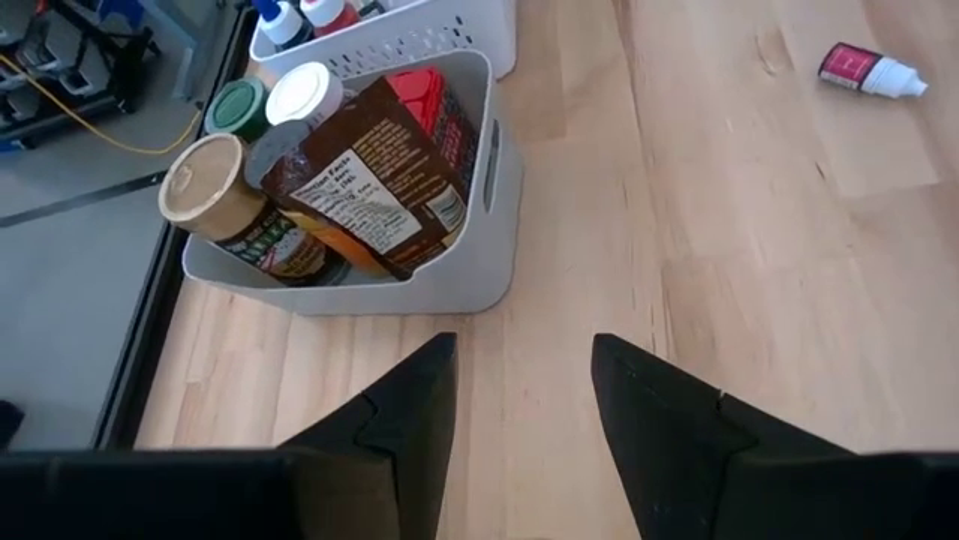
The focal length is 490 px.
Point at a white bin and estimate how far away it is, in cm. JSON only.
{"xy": [424, 29], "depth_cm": 32.3}
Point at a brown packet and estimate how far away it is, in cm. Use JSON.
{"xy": [361, 173], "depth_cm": 24.5}
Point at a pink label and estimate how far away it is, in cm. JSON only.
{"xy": [850, 60], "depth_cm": 26.1}
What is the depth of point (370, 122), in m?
0.23
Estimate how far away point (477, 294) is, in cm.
27.7
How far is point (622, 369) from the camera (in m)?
0.09
